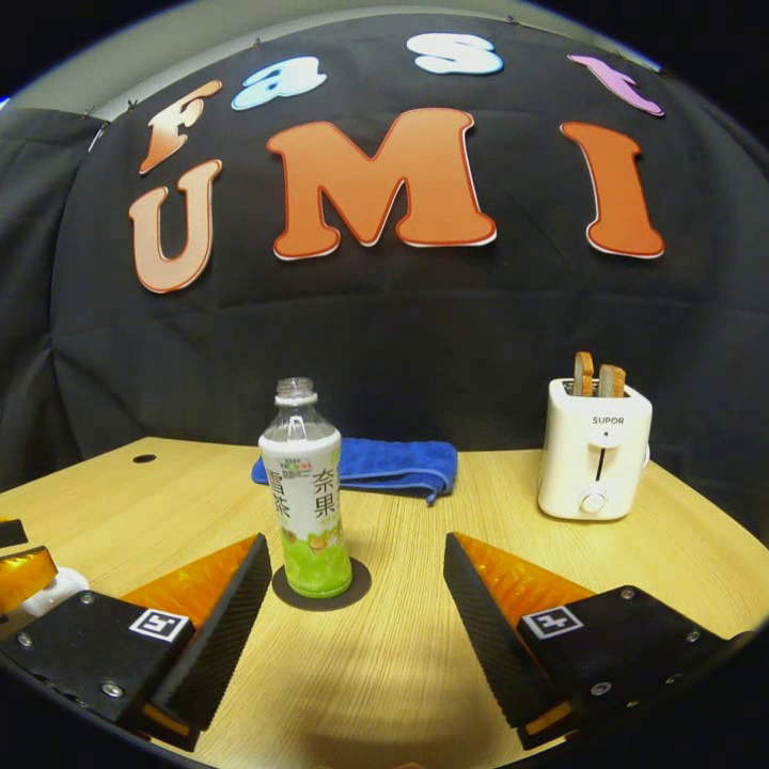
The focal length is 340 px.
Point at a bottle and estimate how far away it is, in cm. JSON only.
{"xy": [300, 441], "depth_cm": 21.1}
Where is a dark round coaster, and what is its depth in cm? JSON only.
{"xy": [314, 605], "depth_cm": 23.2}
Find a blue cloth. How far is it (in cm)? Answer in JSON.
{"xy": [380, 463], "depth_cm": 45.7}
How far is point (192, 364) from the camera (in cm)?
64.2
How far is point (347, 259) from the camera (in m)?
0.493
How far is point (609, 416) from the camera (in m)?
0.264
